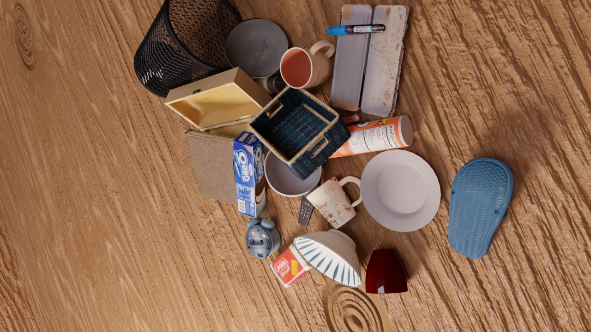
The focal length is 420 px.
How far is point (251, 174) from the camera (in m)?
1.013
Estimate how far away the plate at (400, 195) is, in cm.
87.8
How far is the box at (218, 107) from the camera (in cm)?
105.7
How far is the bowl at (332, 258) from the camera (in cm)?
95.4
